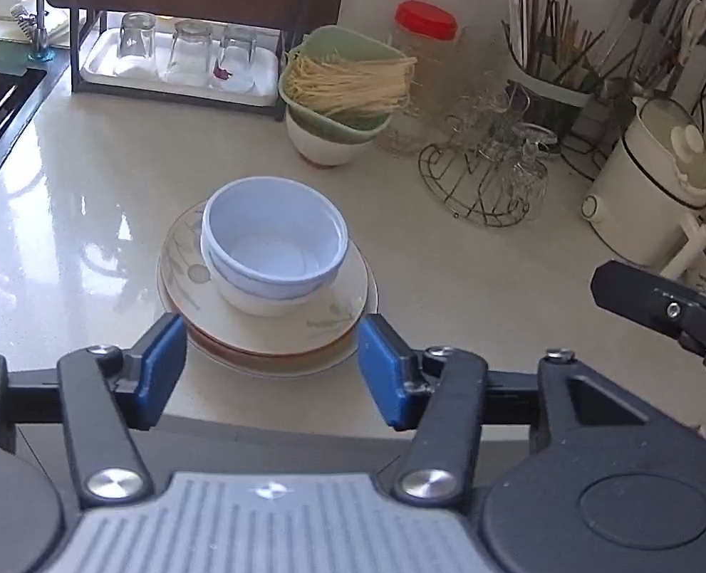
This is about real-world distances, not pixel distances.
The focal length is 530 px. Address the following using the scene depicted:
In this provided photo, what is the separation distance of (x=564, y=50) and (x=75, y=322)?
0.738 meters

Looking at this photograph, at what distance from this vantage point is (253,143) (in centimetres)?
64.8

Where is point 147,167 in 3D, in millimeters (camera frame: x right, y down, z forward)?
(-234, -133, 567)

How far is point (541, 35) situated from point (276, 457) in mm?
659

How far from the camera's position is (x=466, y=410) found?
8.7cm

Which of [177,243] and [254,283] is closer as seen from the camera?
[254,283]

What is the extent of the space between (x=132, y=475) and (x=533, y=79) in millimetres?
785

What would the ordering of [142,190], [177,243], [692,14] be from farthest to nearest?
[692,14] → [142,190] → [177,243]

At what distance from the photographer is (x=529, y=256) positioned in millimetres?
672

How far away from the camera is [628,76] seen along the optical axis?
2.435 feet

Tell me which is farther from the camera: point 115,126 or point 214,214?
point 115,126

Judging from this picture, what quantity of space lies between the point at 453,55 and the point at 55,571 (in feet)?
2.460

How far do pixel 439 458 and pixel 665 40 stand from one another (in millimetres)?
887

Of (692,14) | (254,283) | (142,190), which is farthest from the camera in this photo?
(692,14)

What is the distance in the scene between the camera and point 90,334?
16.60 inches

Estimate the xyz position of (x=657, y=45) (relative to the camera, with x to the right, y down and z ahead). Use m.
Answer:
(0.519, -0.362, 0.710)

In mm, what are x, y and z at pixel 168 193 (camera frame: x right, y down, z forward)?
(-200, -99, 553)

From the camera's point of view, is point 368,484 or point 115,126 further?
point 115,126

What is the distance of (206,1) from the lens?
59.8 cm

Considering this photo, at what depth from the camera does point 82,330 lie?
0.421 m

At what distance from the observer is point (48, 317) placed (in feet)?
1.363

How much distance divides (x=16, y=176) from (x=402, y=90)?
0.443 m

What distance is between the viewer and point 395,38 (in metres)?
0.694
